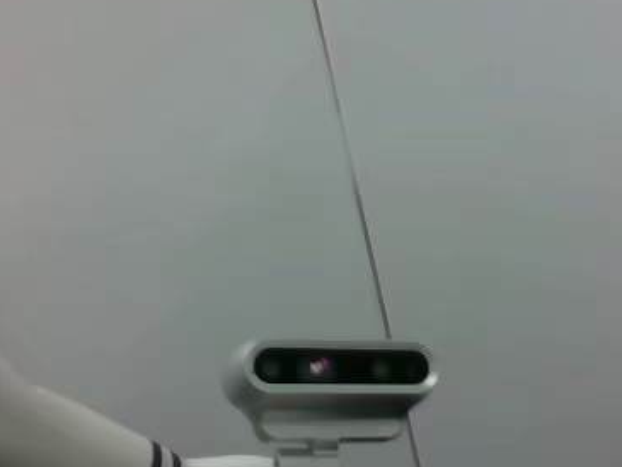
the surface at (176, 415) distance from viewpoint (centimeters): 79
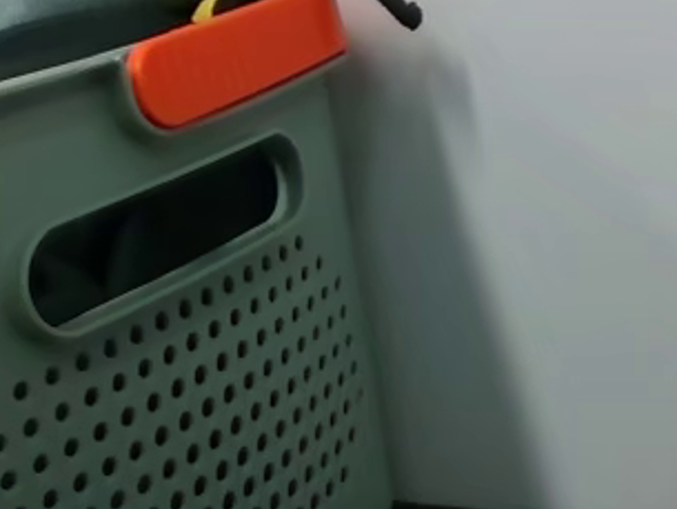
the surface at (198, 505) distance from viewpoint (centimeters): 40
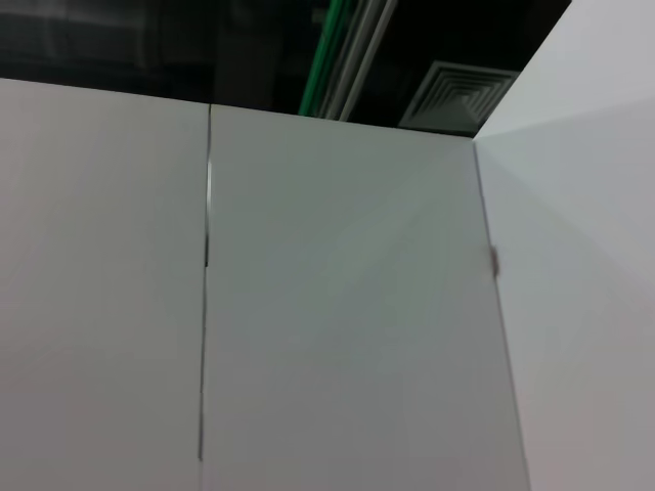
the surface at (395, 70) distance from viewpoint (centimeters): 314
